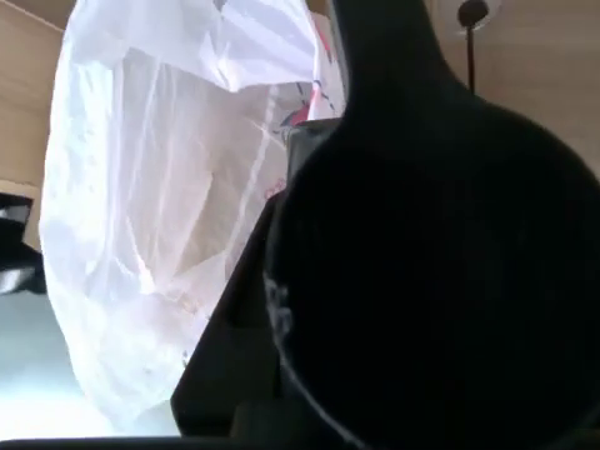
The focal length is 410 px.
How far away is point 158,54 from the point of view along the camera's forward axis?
300 millimetres

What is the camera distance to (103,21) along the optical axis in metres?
0.269

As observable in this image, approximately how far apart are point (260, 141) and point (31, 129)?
0.434 m

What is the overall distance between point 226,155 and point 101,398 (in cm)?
24.8

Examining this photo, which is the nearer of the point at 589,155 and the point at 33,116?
the point at 589,155

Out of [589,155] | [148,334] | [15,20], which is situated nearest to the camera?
[589,155]

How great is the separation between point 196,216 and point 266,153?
0.331 feet

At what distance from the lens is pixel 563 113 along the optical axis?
0.285 meters

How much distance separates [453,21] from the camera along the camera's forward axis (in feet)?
1.127

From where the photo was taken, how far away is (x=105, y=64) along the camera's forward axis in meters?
0.277

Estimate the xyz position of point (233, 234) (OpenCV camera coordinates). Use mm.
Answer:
(-68, 9, 426)

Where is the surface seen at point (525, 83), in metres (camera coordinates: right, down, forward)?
(0.175, -0.110, 0.303)

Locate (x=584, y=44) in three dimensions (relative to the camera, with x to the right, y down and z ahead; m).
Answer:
(0.210, -0.133, 0.285)

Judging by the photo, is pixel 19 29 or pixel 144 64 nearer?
pixel 144 64

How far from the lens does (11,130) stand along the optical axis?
628 millimetres

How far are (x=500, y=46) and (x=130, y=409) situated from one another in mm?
414

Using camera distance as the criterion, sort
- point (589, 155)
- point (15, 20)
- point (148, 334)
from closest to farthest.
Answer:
point (589, 155) < point (148, 334) < point (15, 20)

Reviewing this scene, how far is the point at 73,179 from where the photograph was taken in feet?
0.996

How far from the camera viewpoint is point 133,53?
295 millimetres

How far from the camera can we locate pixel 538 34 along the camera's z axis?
30.4 centimetres

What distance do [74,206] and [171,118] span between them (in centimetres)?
11.9

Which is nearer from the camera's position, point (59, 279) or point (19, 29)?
point (59, 279)

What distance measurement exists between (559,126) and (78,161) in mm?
349
